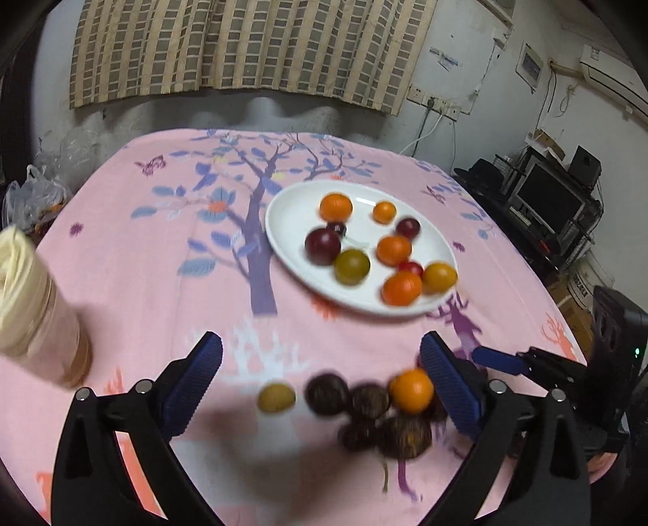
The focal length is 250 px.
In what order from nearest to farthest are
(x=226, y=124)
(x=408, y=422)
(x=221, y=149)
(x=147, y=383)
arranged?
1. (x=147, y=383)
2. (x=408, y=422)
3. (x=221, y=149)
4. (x=226, y=124)

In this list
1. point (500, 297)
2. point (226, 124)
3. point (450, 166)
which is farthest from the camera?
point (450, 166)

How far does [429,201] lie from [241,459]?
1.808 ft

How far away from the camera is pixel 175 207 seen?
293 millimetres

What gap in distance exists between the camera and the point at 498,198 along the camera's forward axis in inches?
39.42

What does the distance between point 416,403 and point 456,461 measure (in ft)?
0.279

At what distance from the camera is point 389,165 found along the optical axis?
1.926ft

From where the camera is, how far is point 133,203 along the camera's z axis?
0.275m

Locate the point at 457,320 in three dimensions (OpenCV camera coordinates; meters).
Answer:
(0.169, 0.067, 0.272)

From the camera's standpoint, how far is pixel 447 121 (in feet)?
3.324

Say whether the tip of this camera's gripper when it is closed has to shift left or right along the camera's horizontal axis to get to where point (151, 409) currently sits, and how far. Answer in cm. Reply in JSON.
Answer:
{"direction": "left", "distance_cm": 5.4}

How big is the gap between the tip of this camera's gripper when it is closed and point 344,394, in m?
0.071

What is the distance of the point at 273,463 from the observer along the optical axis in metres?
0.135

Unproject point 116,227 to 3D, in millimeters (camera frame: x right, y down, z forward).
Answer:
(-262, -50, 238)

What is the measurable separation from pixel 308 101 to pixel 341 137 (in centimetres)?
23.0

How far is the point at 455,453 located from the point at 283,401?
16.9 cm

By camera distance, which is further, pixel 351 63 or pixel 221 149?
pixel 351 63

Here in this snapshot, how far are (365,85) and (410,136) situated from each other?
0.436 meters

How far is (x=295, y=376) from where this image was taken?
190mm

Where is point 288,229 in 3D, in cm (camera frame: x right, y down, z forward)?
(-4.0, -4.6, 30.7)

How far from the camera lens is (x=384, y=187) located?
48.1 centimetres

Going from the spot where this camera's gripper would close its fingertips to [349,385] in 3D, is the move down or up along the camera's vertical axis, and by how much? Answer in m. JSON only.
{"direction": "down", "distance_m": 0.066}

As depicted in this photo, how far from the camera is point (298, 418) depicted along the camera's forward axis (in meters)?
0.166

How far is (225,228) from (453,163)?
1.356 meters

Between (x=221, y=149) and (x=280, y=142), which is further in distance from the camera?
(x=280, y=142)

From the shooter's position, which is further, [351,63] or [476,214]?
[351,63]

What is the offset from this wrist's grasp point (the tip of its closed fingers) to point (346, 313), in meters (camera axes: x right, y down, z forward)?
(0.025, 0.012, 0.114)
